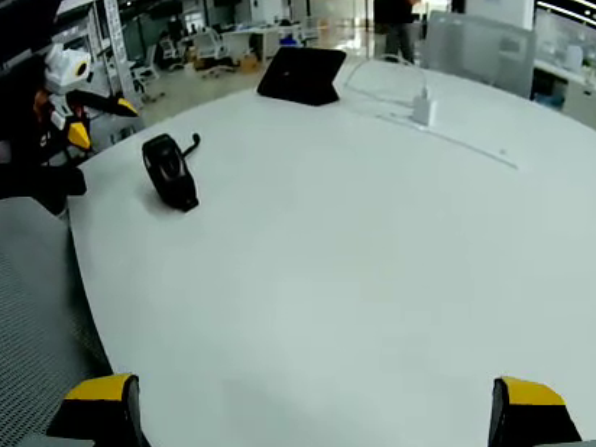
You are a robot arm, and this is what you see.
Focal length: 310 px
From the viewpoint of this photo, pixel x=496, y=126 is 49.4 cm away.
Pixel x=196, y=12 and pixel x=209, y=350 are 608.9 cm apart.
Of pixel x=463, y=441 and pixel x=133, y=209, the more distant from the viewpoint is pixel x=133, y=209.
The camera is separated from pixel x=443, y=209 by 32.6 cm.
The actual distance between pixel x=224, y=391 and pixel x=463, y=441 is close to 17.5 cm.
Measured from the camera, pixel x=209, y=350 is 22.6 cm away.
